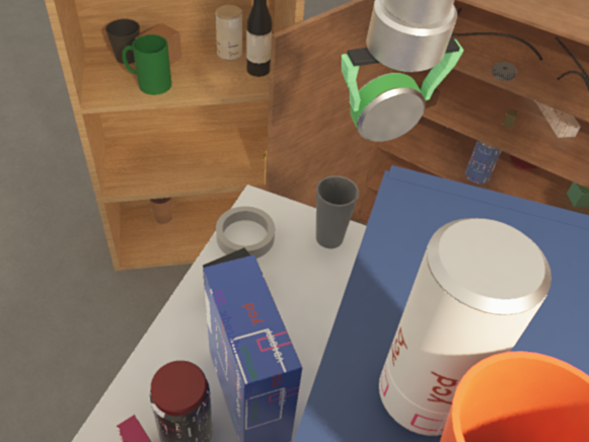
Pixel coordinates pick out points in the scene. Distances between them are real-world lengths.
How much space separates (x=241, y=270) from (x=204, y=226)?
1.296 m

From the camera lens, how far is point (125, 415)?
80.3 cm

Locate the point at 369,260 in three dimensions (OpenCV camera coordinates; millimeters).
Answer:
(53, 28, 439)

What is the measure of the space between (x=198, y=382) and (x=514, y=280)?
509 mm

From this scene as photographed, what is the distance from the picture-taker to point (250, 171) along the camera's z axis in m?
1.746

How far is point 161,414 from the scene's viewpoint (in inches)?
27.20

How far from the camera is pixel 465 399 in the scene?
282 mm

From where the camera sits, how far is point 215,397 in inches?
32.66

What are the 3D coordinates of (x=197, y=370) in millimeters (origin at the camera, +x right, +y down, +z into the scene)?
(-115, 176, 711)

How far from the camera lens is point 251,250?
0.976 meters

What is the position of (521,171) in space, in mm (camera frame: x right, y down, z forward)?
(643, -139, 1790)

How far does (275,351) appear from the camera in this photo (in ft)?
2.162

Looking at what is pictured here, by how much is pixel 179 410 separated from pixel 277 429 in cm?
13.7

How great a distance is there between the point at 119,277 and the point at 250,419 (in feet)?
4.156

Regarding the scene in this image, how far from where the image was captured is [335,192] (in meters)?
0.991

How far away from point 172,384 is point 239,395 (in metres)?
0.081

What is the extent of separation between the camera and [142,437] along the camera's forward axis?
27.44 inches
